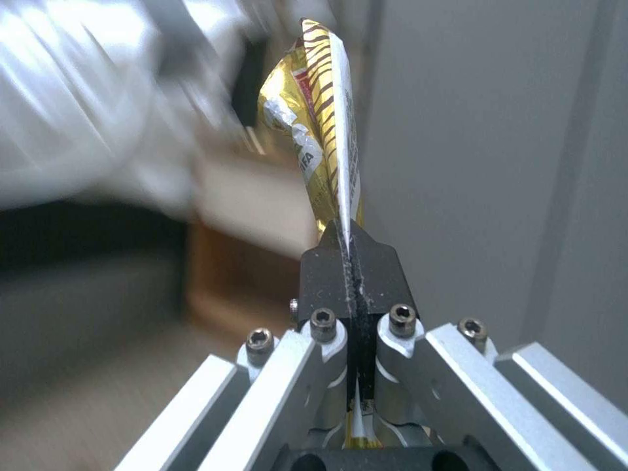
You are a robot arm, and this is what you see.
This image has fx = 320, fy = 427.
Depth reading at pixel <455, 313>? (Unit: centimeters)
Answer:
roughly 94.4 cm
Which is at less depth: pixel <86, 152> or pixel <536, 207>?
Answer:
pixel <86, 152>
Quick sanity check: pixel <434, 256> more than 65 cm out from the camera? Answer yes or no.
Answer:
yes
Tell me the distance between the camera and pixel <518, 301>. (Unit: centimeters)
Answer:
roughly 87.6 cm
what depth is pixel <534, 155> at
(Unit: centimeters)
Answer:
roughly 84.6 cm
